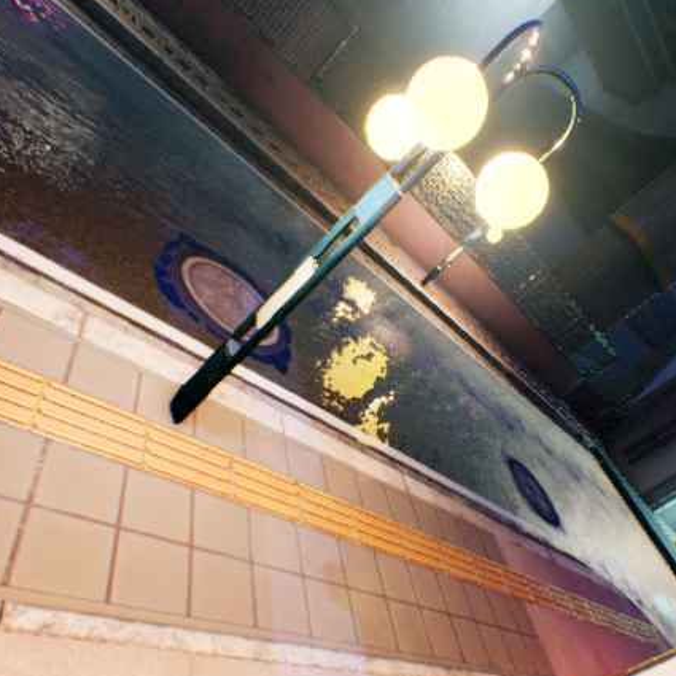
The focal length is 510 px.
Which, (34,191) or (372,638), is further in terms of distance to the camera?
(34,191)

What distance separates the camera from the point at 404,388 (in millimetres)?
6619

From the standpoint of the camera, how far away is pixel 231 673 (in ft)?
6.54

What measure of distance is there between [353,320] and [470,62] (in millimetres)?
18223

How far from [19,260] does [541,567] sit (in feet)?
18.0

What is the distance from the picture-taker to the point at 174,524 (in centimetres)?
233

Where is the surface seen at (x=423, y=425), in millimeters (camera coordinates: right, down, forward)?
(1087, 1117, 6213)

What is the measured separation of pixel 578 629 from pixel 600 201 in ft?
133

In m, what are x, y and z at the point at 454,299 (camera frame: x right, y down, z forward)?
(3.13, -0.95, 13.55)

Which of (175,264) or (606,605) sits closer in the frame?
(175,264)

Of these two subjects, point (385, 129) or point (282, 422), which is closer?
point (385, 129)

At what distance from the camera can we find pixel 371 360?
253 inches

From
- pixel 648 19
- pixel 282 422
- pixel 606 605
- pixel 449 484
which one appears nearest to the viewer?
pixel 282 422

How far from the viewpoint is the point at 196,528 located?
7.88 ft

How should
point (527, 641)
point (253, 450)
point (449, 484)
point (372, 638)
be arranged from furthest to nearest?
point (449, 484) > point (527, 641) > point (253, 450) > point (372, 638)

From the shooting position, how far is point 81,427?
2360mm

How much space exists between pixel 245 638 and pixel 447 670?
1.55 m

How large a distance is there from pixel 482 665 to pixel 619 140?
19.8 metres

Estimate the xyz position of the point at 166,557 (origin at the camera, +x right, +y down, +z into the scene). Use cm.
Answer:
(-74, 97, 218)

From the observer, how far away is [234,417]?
10.6 ft

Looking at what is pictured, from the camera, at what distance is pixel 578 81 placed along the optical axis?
2034 centimetres

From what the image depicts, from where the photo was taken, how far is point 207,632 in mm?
2054

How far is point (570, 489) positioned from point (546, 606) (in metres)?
5.97
